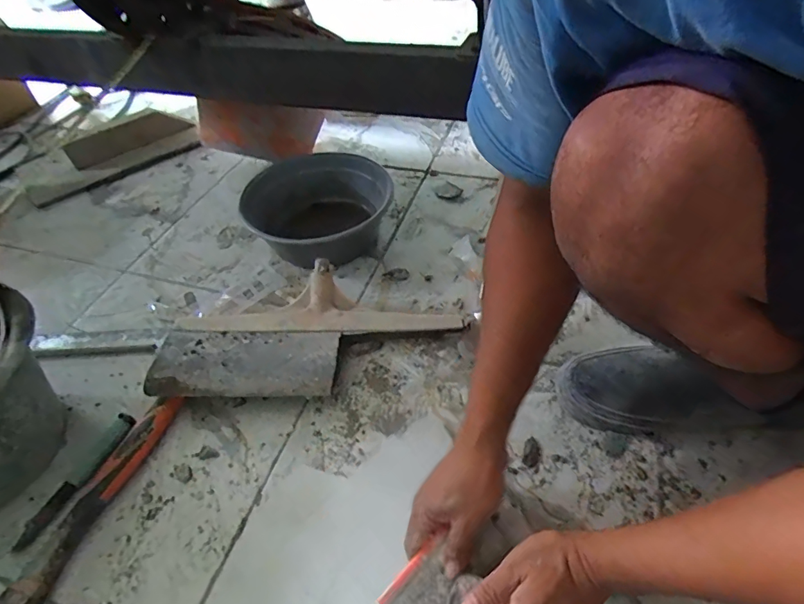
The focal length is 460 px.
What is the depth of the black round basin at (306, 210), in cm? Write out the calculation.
Endpoints: (238, 205), (390, 205)
Actual size ≈ 25.2 cm
Size in pixels = 390 − 238 = 152 px
Distance = focal length × actual size / size in pixels = 460 × 25.2 / 152 = 76.3 cm
